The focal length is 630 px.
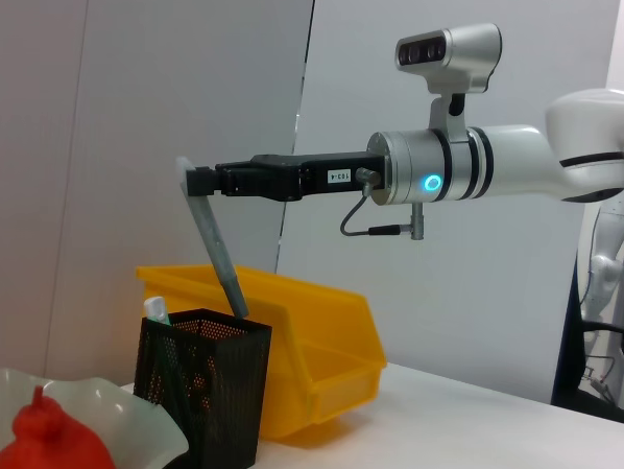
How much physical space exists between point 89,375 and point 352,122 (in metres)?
0.480

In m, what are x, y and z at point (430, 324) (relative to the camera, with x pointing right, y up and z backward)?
(0.161, -0.122, -0.870)

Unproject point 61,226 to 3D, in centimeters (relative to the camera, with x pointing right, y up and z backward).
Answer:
(-22.7, 0.8, -57.5)

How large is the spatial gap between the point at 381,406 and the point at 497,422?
0.122 meters

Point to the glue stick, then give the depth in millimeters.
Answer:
(158, 310), 464 millimeters

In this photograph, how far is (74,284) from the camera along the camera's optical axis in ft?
1.969

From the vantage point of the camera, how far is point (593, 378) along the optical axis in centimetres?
225.9

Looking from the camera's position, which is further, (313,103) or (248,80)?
(313,103)

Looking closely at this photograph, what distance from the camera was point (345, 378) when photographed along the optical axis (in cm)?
54.9

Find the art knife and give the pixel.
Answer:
(215, 247)

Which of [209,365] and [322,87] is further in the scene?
[322,87]

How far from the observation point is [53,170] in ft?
1.829

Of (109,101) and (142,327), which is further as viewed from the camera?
(109,101)

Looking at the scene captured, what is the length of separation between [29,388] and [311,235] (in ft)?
1.680

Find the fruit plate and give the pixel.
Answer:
(145, 432)

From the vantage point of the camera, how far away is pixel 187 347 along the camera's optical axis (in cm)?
44.1

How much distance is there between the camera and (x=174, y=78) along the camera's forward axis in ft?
2.211

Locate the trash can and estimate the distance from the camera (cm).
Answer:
(317, 341), 65.2 cm

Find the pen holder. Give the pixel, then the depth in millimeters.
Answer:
(205,393), 436 millimeters

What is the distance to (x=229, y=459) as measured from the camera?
46.4cm

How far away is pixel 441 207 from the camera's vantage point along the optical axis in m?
0.857

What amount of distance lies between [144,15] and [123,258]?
0.794ft
